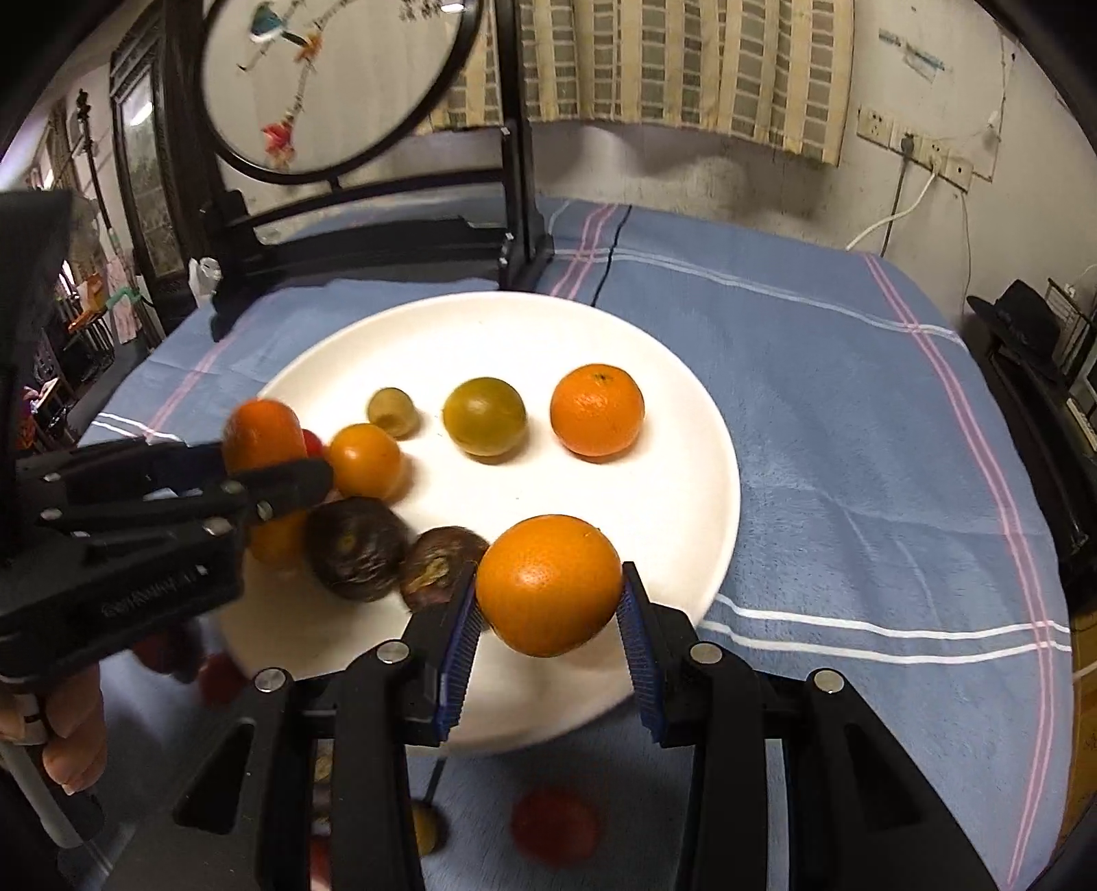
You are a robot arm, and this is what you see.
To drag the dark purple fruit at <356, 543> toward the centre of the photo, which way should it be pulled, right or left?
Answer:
right
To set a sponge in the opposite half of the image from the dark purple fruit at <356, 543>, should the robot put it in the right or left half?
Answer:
right
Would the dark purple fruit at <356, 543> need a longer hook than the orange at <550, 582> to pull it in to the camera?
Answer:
yes
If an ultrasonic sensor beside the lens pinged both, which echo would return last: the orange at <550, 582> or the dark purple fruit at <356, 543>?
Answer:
the dark purple fruit
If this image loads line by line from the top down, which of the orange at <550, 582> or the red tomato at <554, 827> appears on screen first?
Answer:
the orange
